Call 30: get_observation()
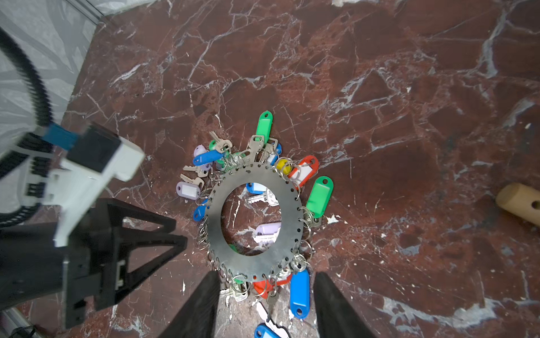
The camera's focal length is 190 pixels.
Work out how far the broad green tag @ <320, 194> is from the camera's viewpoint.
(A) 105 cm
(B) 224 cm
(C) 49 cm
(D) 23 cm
(D) 23 cm
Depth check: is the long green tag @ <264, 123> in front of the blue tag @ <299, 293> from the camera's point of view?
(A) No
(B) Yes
(A) No
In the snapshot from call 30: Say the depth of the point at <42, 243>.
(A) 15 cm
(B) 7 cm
(A) 15 cm
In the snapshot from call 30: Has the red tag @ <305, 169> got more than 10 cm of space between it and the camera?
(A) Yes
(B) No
(A) Yes
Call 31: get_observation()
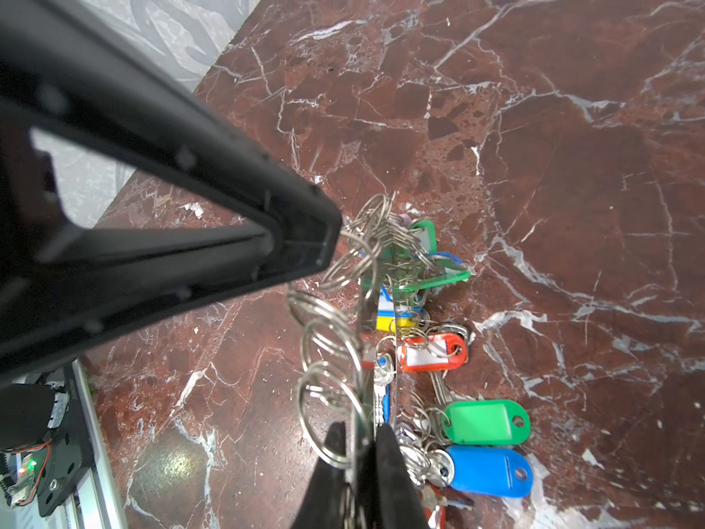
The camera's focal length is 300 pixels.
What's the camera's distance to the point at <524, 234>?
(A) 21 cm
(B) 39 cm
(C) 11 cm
(A) 21 cm
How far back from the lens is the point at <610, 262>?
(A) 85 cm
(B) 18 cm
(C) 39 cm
(B) 18 cm
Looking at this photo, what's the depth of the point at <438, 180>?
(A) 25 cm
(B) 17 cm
(A) 25 cm
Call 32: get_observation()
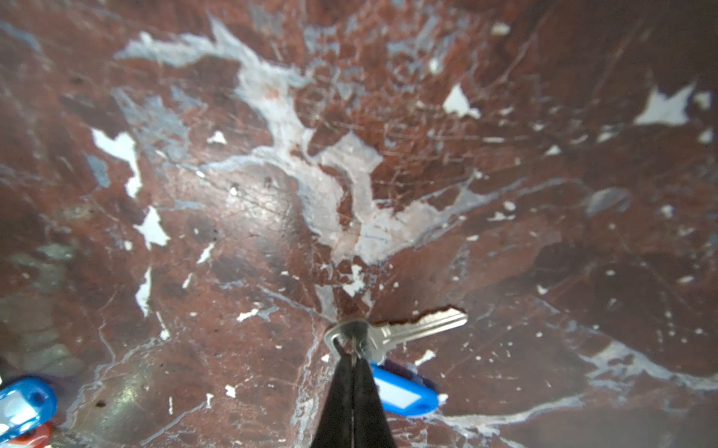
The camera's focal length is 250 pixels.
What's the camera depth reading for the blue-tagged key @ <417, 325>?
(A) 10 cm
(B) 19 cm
(A) 10 cm
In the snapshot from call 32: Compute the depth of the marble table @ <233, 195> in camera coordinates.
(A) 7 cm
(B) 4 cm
(A) 7 cm
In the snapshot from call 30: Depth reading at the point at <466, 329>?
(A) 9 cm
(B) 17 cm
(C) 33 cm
(B) 17 cm
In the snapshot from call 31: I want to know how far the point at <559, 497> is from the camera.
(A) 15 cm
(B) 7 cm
(A) 15 cm
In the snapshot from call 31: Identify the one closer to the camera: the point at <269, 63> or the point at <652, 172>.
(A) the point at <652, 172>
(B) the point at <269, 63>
(A) the point at <652, 172>
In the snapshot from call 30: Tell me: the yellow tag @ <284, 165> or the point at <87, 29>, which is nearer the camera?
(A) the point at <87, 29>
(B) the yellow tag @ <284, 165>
(B) the yellow tag @ <284, 165>
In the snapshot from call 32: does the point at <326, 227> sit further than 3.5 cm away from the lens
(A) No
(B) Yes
(B) Yes
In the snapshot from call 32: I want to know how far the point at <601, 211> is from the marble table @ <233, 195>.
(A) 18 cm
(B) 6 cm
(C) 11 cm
(C) 11 cm
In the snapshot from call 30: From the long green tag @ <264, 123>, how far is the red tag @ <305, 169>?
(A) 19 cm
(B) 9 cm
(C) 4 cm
(B) 9 cm
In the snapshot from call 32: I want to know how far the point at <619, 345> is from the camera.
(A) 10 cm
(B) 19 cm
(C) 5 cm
(A) 10 cm
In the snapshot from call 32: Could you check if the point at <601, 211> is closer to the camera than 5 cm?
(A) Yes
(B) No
(B) No
